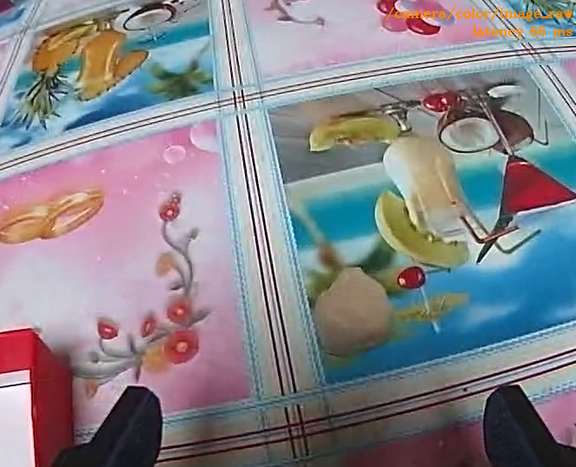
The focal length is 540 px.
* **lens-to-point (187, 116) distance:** 23.5 cm
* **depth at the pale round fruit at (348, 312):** 16.5 cm
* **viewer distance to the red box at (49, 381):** 14.5 cm
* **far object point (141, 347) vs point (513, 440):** Point (141, 347)
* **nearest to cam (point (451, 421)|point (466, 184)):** Point (451, 421)
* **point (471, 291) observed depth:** 16.6 cm
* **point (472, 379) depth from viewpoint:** 14.8 cm
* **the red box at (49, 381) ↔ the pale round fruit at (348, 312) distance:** 9.5 cm
